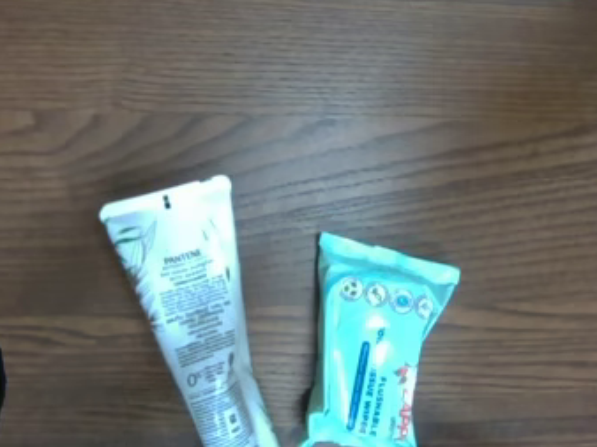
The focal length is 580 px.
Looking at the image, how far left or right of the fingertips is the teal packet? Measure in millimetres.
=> right 55 mm
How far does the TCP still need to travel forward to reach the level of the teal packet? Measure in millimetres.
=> 205 mm
